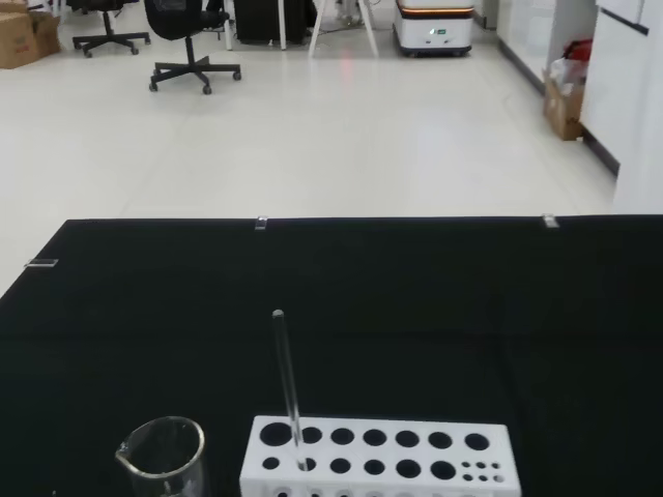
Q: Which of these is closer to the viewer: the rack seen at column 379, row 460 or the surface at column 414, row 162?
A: The rack seen at column 379, row 460.
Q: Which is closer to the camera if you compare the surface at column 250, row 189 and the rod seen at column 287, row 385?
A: The rod seen at column 287, row 385.
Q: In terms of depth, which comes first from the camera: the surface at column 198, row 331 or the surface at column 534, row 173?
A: The surface at column 198, row 331.
